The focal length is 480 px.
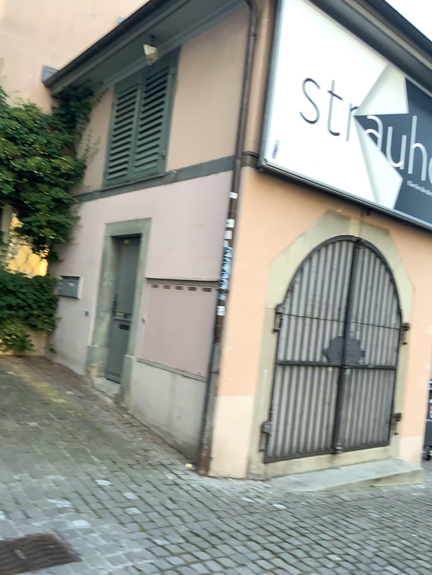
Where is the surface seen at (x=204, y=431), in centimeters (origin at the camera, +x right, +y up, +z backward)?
(-10, -139, -443)

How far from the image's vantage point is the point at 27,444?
13.1ft

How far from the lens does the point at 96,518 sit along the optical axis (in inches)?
120

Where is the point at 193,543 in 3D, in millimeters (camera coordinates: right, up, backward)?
(-133, -1616, -2945)

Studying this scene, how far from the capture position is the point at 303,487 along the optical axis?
464 centimetres

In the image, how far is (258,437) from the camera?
16.3 feet

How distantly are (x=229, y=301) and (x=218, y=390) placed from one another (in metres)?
0.84

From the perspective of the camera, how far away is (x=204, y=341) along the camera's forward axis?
15.0 ft

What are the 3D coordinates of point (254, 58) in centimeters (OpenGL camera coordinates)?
(37, 213, -457)

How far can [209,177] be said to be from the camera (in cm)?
479

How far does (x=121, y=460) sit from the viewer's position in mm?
4141

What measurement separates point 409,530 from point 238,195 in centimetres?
326

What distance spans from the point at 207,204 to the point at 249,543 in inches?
117

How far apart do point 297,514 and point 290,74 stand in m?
3.95

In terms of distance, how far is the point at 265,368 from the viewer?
4977 mm

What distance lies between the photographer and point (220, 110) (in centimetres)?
495

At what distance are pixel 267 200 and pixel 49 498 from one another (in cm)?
322
